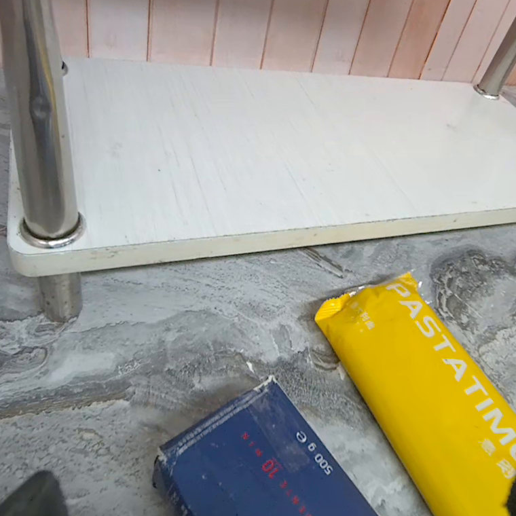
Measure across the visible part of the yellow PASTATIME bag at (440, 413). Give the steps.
Real size: about 7.5 cm
Opposite edges: (391, 444), (491, 382)
Size in pixels = sqrt((491 - 391)^2 + (444 - 382)^2) = 118 px
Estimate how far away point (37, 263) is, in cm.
23.0
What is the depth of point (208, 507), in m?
0.196
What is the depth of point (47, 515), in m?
0.085
